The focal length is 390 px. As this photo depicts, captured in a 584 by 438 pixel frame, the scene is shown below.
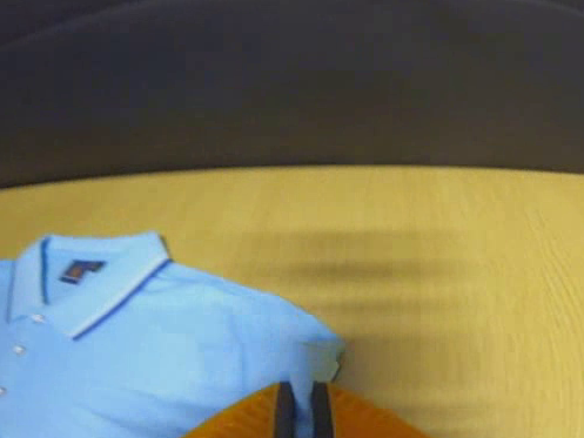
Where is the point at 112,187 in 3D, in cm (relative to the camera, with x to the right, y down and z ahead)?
(-25.3, -5.3, 48.4)

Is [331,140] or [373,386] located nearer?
[373,386]

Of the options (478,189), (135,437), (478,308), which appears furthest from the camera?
(478,189)

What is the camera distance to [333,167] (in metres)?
0.447

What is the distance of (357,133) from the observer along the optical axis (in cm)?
39.4

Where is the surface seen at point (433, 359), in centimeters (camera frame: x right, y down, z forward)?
(10.3, 11.6, 24.2)

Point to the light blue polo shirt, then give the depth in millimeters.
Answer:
(64, 371), 235 millimeters

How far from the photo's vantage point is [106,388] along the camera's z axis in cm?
22.3

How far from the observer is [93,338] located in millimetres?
258

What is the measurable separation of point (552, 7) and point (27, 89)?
540mm

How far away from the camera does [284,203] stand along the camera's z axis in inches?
15.82

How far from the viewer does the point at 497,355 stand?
0.235 meters

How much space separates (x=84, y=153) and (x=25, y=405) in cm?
36.6

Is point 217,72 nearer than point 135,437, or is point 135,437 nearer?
point 135,437

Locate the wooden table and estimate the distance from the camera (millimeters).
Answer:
(487, 301), 274 millimeters

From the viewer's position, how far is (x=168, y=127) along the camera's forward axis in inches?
15.81

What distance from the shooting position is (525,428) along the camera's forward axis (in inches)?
7.22

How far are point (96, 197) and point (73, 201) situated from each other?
45mm

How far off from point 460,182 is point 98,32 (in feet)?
1.379
